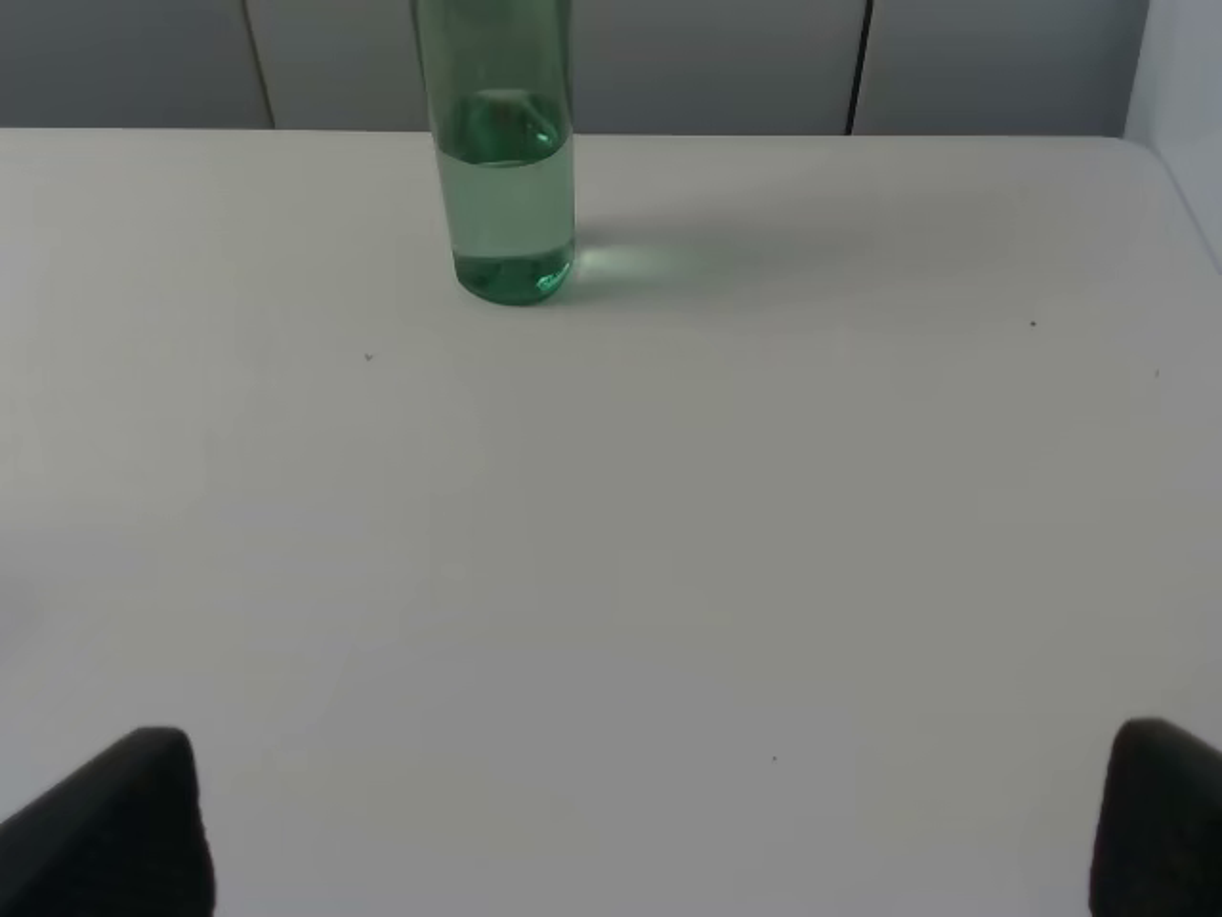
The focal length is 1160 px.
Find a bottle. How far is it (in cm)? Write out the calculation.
Location: (493, 56)
Edges: (439, 153), (572, 150)
Size in the image = √((572 - 439)² + (153 - 150)²) = 133 px
Real size ≈ 5.6 cm
Depth = focal length · real size / size in the image = 1160 · 5.6 / 133 = 48.8 cm
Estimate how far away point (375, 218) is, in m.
0.574
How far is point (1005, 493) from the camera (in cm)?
45.0
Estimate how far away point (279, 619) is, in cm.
40.7
